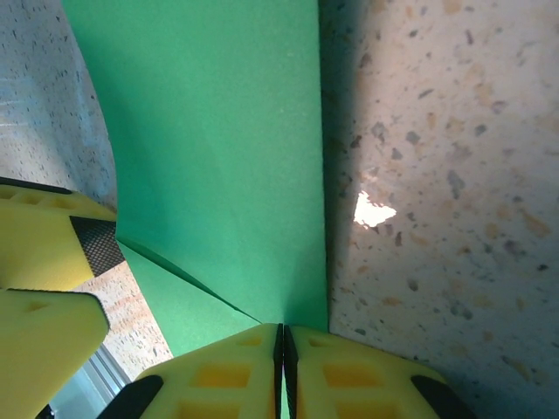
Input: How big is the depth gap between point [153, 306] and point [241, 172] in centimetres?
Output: 6.3 centimetres.
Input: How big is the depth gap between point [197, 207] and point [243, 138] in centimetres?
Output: 2.2 centimetres.
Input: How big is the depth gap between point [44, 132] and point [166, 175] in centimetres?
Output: 8.2 centimetres.
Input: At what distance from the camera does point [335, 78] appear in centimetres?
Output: 6.2 centimetres.
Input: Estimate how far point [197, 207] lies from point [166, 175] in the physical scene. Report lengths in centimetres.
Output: 1.6 centimetres.
